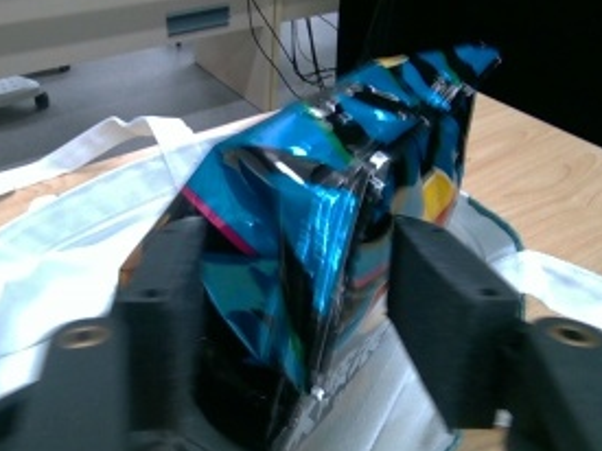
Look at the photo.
camera-nearest of point (592, 40) and point (598, 270) = point (598, 270)
3D distance between point (513, 325) and point (598, 270) = 361 mm
more distant of point (576, 101) / point (513, 325) = point (576, 101)
point (123, 90) depth estimate = 1807 mm
point (22, 55) observed depth = 1172 mm
depth of point (305, 279) = 95 mm
